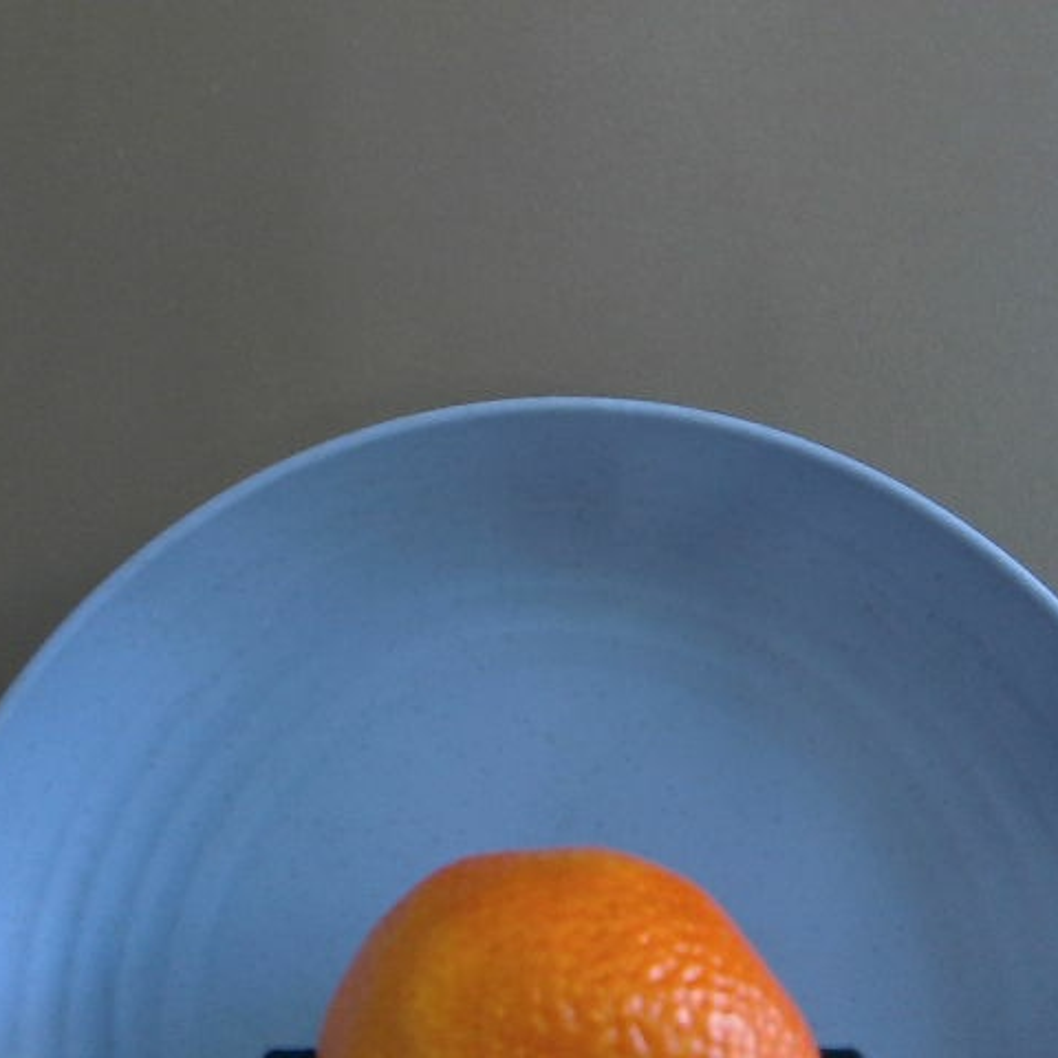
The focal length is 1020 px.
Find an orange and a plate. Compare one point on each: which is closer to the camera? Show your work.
Orange: at (558, 953), depth ~ 12.3 cm
Plate: at (675, 638), depth ~ 19.7 cm
Compare the depths: 12.3 < 19.7
Closer: orange
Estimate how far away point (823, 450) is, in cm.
17.8
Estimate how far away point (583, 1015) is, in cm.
11.7
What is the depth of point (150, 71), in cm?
22.3
